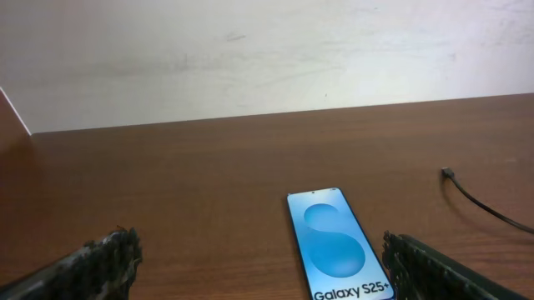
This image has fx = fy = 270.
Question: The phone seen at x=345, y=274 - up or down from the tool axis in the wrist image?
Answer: Down

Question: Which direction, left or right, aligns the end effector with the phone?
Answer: Right

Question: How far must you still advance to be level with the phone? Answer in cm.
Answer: 10.9 cm

